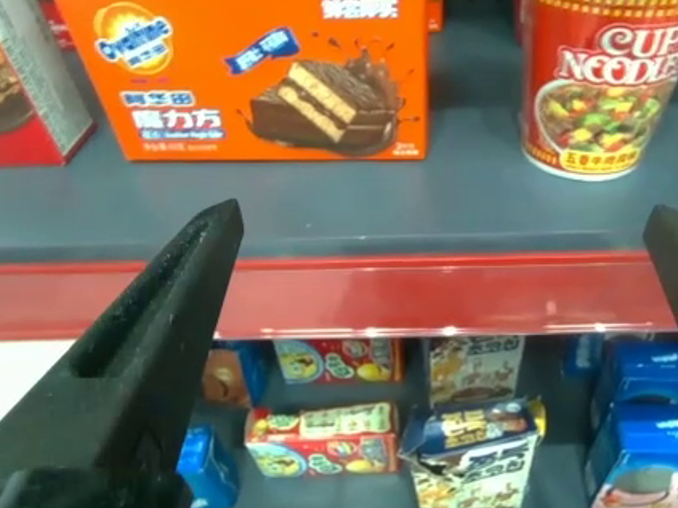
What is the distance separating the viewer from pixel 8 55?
0.270m

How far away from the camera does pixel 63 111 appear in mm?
308

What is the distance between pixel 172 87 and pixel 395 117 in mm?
110

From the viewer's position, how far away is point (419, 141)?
27.1 cm

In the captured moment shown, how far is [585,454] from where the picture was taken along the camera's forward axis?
537 mm

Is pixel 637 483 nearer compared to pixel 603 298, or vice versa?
pixel 603 298

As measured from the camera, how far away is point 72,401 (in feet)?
0.249

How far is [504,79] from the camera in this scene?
1.098 ft

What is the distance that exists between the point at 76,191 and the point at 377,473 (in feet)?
1.335

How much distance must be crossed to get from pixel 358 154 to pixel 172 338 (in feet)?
0.673

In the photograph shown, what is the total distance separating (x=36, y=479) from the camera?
6.5cm

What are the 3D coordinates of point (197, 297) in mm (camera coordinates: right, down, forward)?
(-26, 8, 102)

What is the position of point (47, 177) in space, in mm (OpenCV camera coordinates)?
(-156, -42, 303)

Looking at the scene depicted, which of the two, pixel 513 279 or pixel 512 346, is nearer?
pixel 513 279

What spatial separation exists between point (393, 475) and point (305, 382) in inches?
5.92

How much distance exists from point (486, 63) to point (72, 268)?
0.281 m

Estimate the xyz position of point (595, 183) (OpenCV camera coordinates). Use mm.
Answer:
(130, -36, 250)

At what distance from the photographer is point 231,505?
54.7 centimetres

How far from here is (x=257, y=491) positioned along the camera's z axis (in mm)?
551

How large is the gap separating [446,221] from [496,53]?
0.619 feet

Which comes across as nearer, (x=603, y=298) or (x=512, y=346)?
(x=603, y=298)
